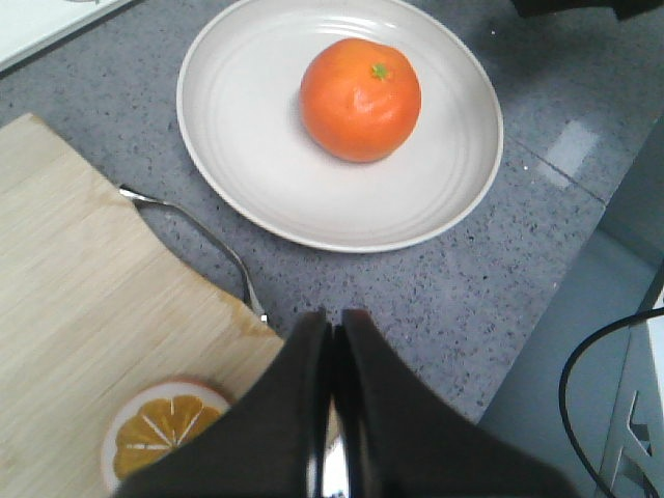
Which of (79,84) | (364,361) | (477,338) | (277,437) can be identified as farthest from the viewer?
(79,84)

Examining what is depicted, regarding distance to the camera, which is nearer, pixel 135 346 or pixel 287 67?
pixel 135 346

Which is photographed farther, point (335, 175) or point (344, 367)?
point (335, 175)

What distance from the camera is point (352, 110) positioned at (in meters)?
0.280

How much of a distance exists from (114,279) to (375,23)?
0.249 m

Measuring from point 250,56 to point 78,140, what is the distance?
0.121m

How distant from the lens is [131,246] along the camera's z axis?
260 mm

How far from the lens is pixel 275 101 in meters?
0.338

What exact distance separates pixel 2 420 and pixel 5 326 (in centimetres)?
4.2

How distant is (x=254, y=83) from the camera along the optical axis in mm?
340

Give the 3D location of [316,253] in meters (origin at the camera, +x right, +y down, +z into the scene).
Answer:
(-0.009, 0.016, 0.295)

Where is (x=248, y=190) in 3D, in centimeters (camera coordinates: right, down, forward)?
(-5.0, -2.1, 30.0)

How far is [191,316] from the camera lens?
249 mm

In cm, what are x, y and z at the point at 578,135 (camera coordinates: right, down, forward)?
(17.5, -6.4, 36.5)

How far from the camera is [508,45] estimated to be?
1.292 ft

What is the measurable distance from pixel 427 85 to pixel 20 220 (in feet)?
0.872

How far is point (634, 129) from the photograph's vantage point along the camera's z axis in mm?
375

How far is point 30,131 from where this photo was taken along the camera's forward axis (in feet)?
0.909

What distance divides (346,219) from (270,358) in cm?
9.8

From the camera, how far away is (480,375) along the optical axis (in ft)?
0.914

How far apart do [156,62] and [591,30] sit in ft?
1.108

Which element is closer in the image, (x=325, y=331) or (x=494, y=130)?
(x=325, y=331)

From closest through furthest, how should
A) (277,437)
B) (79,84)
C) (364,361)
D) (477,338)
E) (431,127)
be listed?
1. (277,437)
2. (364,361)
3. (477,338)
4. (79,84)
5. (431,127)
